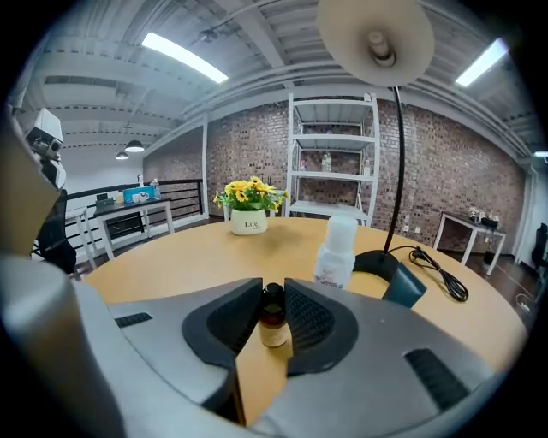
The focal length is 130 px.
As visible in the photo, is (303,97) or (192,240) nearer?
(192,240)

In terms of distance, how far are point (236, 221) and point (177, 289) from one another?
0.847ft

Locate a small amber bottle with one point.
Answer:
[272,316]

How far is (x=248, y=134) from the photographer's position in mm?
2315

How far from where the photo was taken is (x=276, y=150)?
85.79 inches

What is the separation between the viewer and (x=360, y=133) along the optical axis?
1540 millimetres

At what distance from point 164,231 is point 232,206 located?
271.0 centimetres

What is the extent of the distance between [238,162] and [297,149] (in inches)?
49.77

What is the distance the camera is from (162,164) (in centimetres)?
389.6

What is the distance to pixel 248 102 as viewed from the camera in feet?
6.953

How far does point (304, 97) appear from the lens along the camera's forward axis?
1.755m

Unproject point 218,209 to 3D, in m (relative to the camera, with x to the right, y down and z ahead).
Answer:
(-1.282, -0.109, 3.030)

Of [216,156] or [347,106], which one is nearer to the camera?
[347,106]

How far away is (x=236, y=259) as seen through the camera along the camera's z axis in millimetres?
283

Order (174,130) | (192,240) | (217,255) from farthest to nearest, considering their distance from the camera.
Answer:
1. (174,130)
2. (192,240)
3. (217,255)

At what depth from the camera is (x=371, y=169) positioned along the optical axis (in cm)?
163.8

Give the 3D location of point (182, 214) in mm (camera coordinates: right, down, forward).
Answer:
(-2160, 18, 2801)

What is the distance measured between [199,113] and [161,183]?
1.976m
